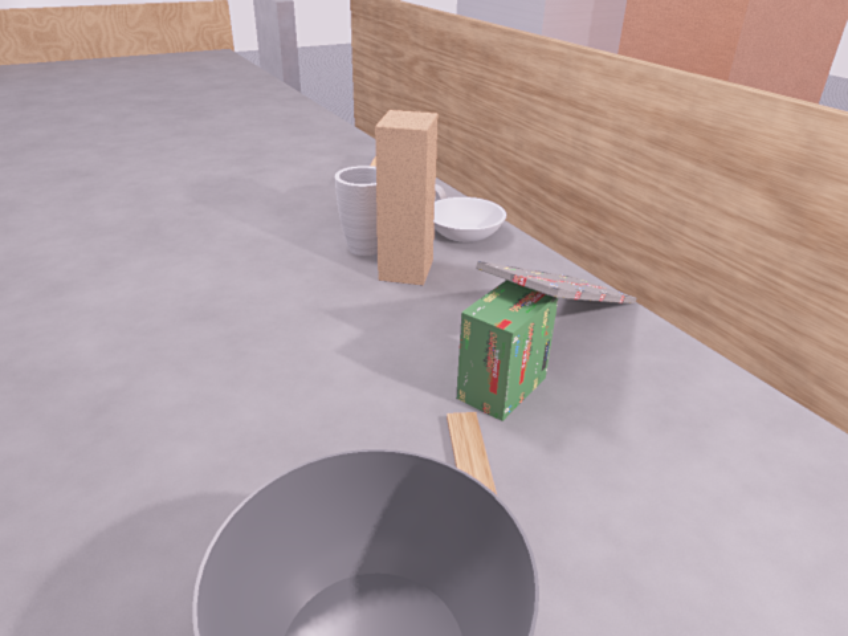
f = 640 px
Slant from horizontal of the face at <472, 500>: 86°
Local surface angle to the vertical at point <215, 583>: 6°
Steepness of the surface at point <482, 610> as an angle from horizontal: 54°
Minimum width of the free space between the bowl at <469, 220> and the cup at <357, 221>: 48 mm
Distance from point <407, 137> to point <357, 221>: 125 mm
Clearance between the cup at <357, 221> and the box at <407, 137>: 5 mm
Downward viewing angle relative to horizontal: 33°
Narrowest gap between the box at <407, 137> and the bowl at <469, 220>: 32 mm
